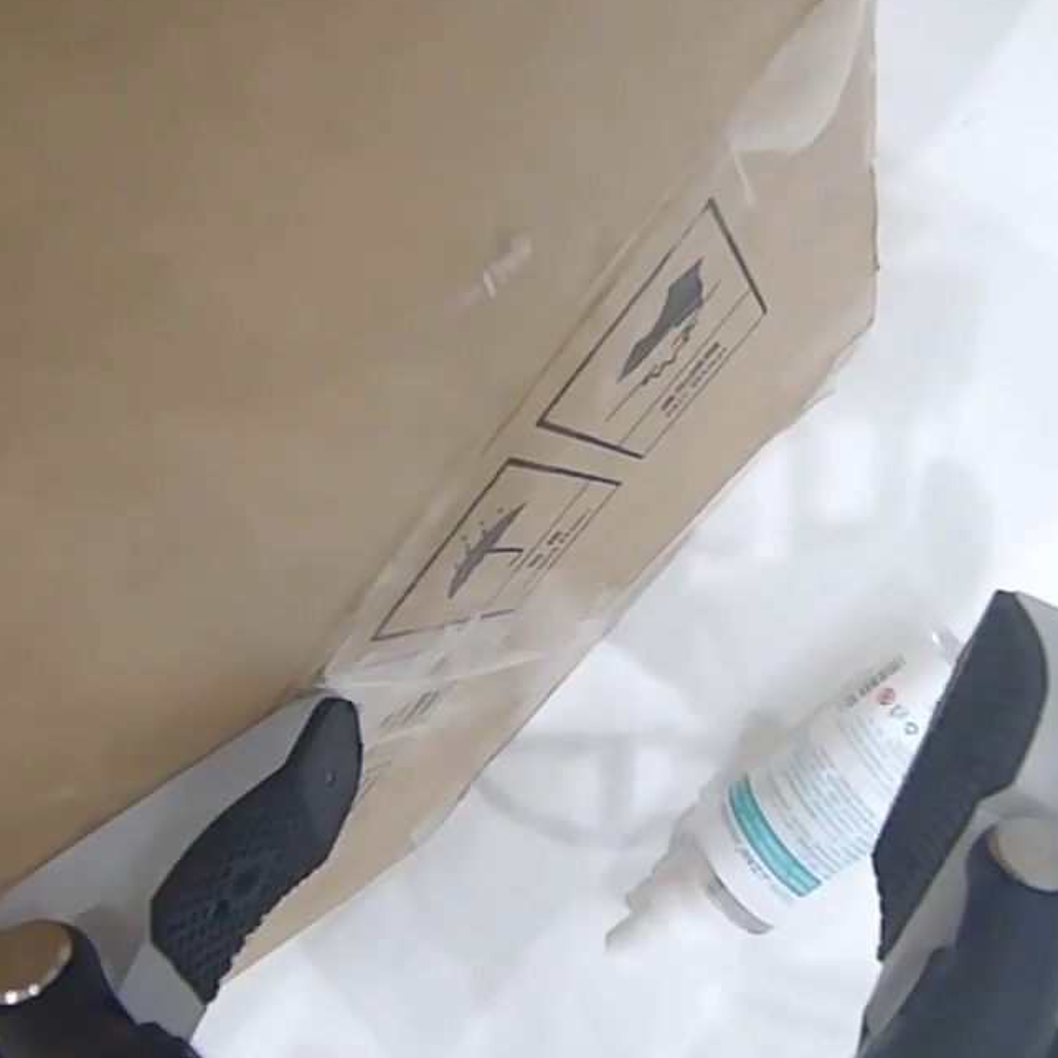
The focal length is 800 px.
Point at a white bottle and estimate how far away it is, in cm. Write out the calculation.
Pixel: (765, 839)
Opposite edges: (758, 763), (841, 870)
Size in the image = √((841 − 758)² + (870 − 763)²) = 135 px
Physical size ≈ 3.5 cm
Distance from the camera = focal length × physical size / size in the image = 800 × 3.5 / 135 = 20.7 cm
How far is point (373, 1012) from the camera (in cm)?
30.4
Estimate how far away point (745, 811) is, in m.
0.223
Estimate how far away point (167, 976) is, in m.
0.076
